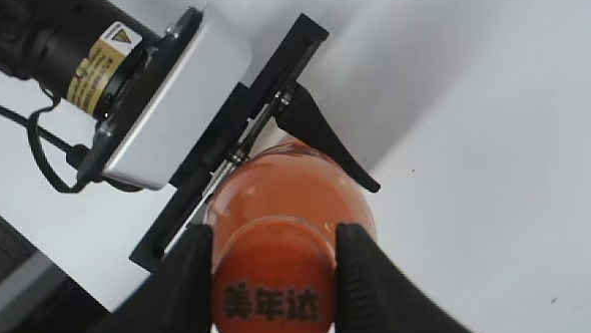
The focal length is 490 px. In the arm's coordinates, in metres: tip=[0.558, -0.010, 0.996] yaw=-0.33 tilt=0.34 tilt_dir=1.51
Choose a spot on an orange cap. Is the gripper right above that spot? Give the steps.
Orange cap: at (273, 299)
Spot straight below the gripper: (276, 263)
Gap right in the image ~ 0.001 m
Gap up in the image ~ -0.005 m
Image right, in the arm's axes = (cos(yaw), sin(yaw)) = (cos(-0.33), sin(-0.33)) = (0.946, -0.324)
Image up, in the arm's axes = (-sin(yaw), cos(yaw)) = (0.324, 0.946)
Move = gap right * image right + gap up * image up = 0.001 * (0.946, -0.324) + (-0.005) * (0.324, 0.946) = (-0.001, -0.005) m
Goal = tip + move = (0.558, -0.010) + (-0.001, -0.005) = (0.557, -0.015) m
Distance to move = sqrt((-0.001)**2 + (-0.005)**2) = 0.005 m
Lined up (within 0.02 m)? 0.005 < 0.02, so yes
